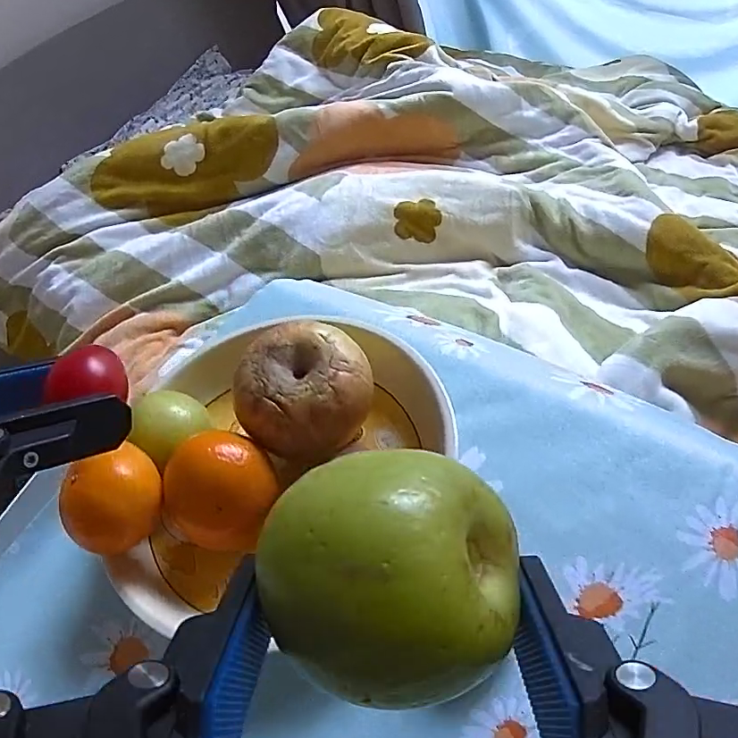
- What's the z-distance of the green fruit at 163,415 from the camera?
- I'd say 278 millimeters.
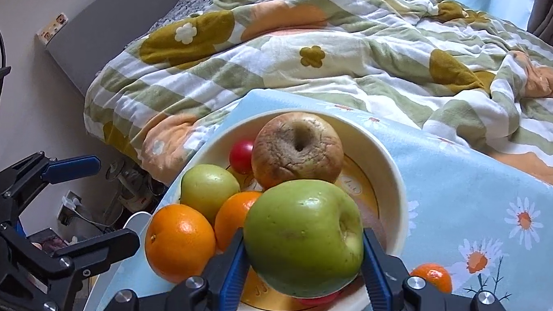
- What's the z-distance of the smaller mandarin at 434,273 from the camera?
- I'd say 148 millimeters.
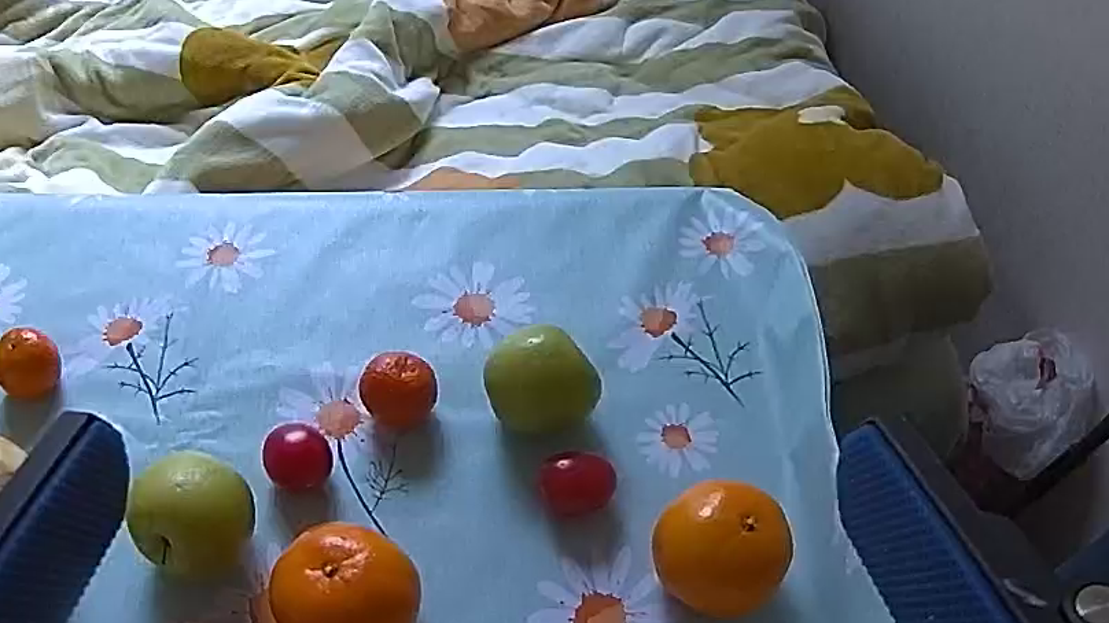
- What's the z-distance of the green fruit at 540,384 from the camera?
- I'd say 364 millimeters.
